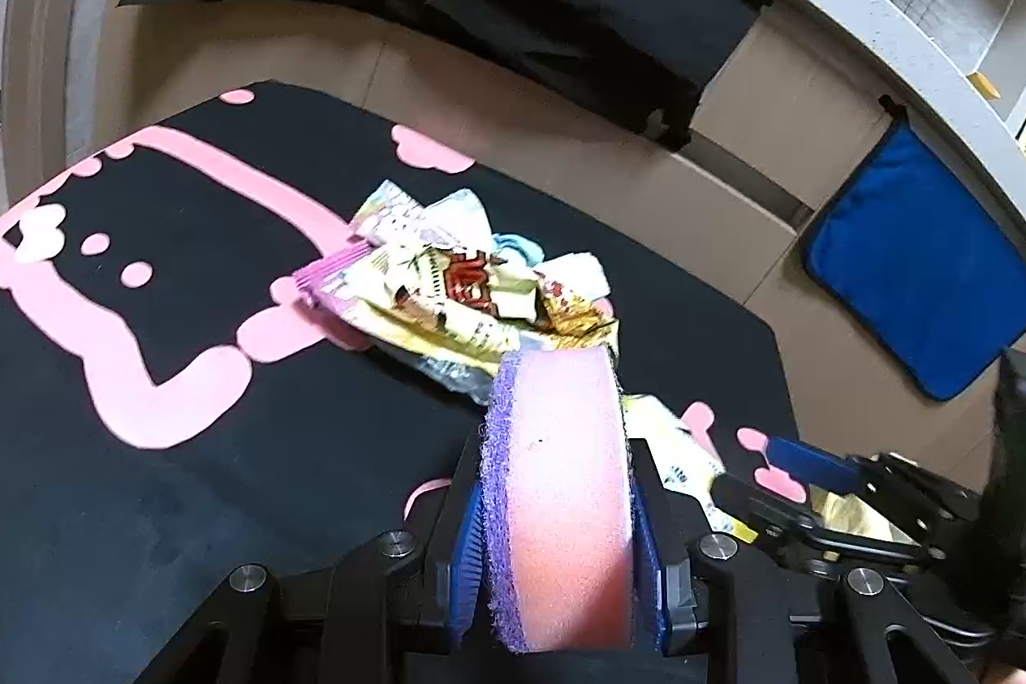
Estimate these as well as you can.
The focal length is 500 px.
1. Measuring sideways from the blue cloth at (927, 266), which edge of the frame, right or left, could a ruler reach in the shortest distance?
right
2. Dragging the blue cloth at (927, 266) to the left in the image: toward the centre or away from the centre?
toward the centre
